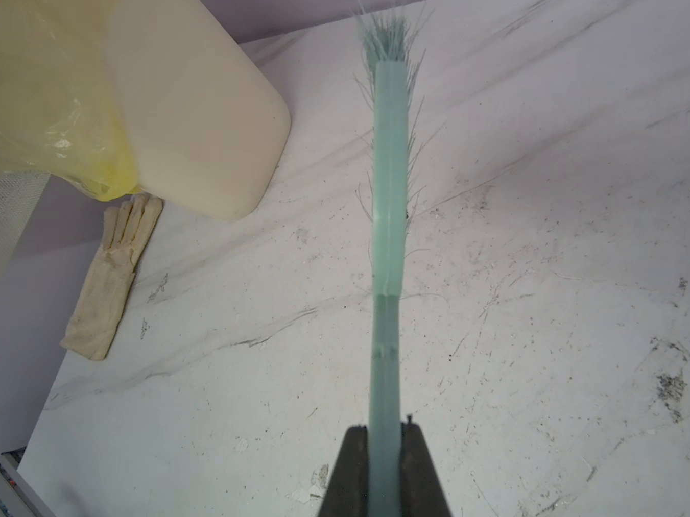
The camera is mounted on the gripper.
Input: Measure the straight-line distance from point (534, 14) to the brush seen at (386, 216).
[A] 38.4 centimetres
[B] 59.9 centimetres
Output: A
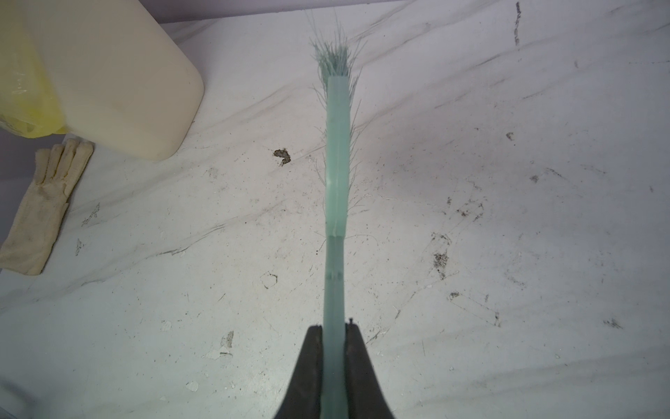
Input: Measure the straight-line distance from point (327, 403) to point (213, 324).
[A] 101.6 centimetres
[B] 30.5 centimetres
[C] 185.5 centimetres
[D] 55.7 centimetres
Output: B
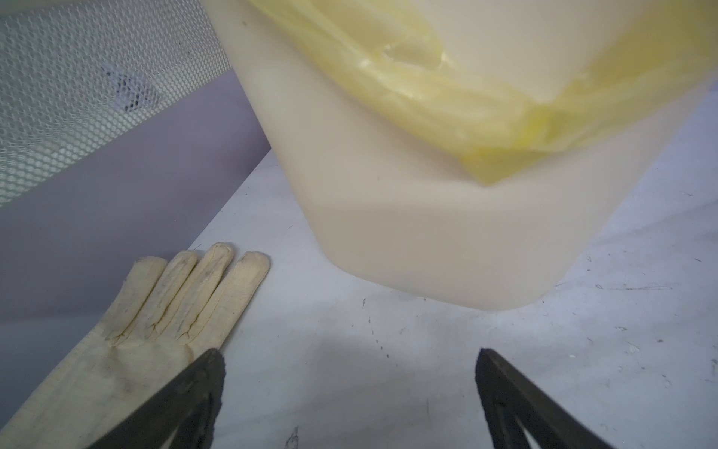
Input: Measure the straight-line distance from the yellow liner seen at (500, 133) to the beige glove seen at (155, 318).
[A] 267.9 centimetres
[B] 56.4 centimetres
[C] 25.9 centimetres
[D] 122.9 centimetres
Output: C
